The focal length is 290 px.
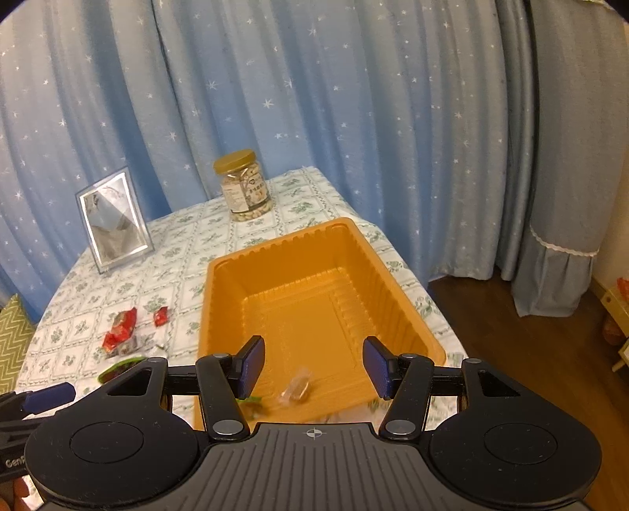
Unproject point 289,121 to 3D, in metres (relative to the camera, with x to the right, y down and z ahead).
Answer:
(-0.069, -0.429, 0.758)

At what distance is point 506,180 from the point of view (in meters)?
1.00

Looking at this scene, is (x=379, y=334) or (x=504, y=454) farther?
(x=379, y=334)

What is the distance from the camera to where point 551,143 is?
70.0 centimetres

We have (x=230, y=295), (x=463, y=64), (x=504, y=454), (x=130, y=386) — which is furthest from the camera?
(x=463, y=64)

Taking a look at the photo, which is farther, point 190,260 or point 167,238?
point 167,238

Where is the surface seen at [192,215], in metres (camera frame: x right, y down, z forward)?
(-0.332, -0.157, 0.751)

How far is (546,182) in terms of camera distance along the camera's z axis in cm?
79.9

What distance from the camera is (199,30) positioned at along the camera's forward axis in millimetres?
575

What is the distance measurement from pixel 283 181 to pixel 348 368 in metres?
0.58

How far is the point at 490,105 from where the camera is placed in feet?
2.65

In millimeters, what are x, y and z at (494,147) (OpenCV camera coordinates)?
(691, -475, 899)

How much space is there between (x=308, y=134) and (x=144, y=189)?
0.54m

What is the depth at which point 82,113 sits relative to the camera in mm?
587

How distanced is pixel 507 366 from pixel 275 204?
3.445 feet

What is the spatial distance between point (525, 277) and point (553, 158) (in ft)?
1.82

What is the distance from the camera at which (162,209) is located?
84.3 centimetres

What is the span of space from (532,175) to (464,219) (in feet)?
1.23

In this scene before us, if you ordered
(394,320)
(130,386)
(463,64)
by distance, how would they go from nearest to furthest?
(130,386) < (394,320) < (463,64)

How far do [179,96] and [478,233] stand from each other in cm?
127.1

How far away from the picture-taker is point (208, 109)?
71.7cm

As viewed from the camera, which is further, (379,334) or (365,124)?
(365,124)

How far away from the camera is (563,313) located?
990 millimetres
